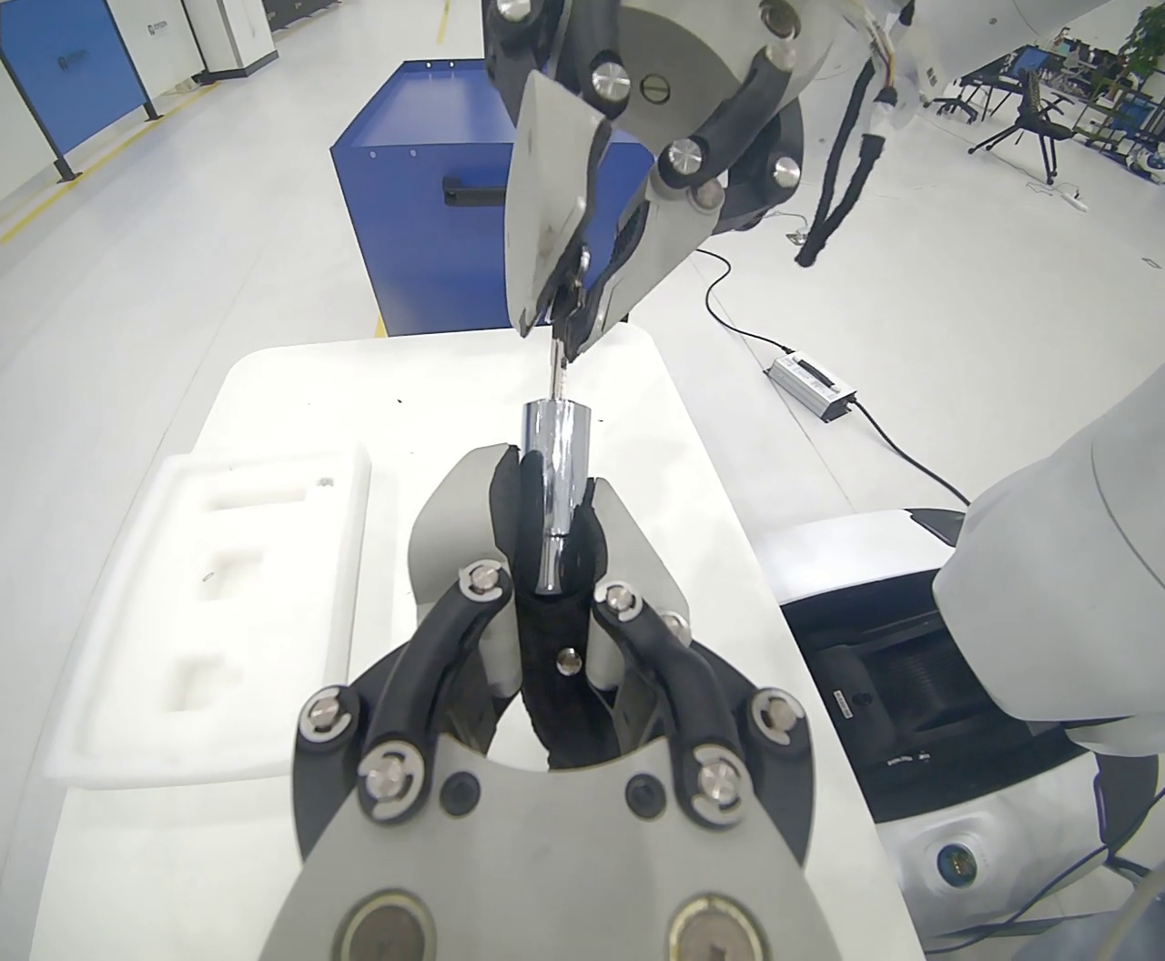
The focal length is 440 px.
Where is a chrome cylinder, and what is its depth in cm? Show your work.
Pixel: (556, 429)
Edge pixels: (549, 594), (557, 398)
Size in the image = √((557 - 549)² + (594 - 398)²) = 196 px
Actual size ≈ 5.0 cm
Depth = focal length · actual size / size in the image = 440 · 5.0 / 196 = 11.2 cm
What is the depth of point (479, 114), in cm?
65.0
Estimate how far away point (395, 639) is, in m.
0.371
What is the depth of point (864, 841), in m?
0.286
